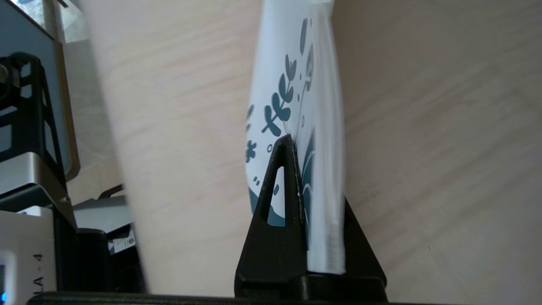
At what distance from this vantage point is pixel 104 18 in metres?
0.248

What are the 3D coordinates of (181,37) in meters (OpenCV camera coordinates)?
(-0.079, -0.096, 0.225)

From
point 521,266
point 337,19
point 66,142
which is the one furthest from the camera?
point 66,142

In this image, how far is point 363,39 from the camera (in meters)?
0.200

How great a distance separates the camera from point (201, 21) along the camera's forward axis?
9.03 inches

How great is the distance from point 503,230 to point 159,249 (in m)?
0.184

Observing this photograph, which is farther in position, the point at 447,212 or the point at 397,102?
the point at 397,102

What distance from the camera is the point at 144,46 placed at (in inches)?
8.90

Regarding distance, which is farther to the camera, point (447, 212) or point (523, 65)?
point (523, 65)

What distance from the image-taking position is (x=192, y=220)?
0.530 ft

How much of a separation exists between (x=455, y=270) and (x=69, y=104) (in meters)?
1.667

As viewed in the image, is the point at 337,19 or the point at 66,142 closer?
the point at 337,19

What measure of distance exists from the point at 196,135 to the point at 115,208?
749mm

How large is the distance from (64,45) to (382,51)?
197.9 cm

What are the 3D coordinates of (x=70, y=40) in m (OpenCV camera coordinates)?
(-1.219, -0.662, 1.586)

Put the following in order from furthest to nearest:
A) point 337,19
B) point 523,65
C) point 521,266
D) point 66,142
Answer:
point 66,142
point 337,19
point 523,65
point 521,266

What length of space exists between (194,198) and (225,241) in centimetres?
3.4

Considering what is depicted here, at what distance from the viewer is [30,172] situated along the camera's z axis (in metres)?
0.389

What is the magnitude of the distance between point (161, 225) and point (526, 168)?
20.8 cm

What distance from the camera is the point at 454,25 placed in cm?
19.3

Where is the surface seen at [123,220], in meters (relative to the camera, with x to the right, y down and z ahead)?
(-0.441, 0.197, 0.781)

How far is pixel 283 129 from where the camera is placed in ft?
0.471

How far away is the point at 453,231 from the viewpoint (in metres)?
0.139
